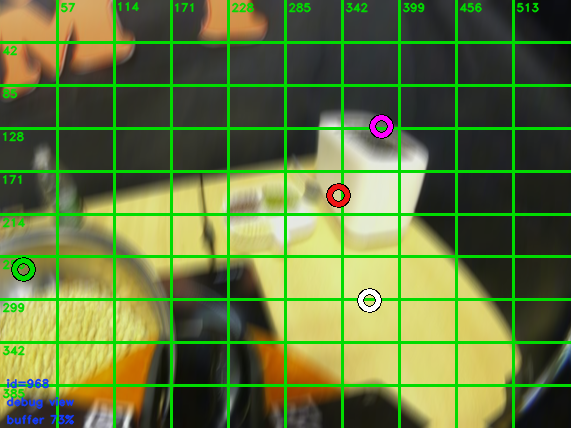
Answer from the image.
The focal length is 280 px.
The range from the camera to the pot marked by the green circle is 0.17 m.
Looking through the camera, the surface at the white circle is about 0.35 m away.
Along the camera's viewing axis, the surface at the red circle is 0.46 m out.
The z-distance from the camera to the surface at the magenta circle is 0.47 m.
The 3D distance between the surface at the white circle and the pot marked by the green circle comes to 0.41 m.
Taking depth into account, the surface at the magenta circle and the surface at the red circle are 0.17 m apart.
